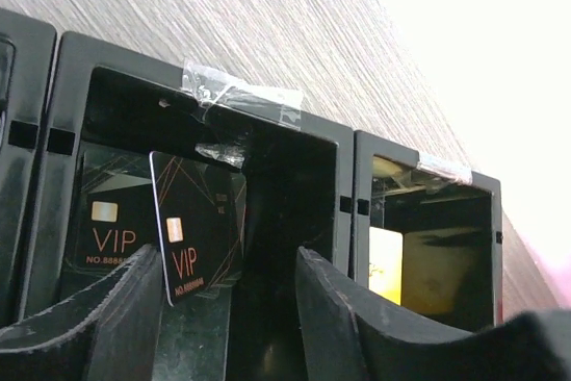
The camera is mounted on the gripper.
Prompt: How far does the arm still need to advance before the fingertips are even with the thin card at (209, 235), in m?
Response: Close to 0.030 m.

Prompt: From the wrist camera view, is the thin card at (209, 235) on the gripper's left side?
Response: Yes

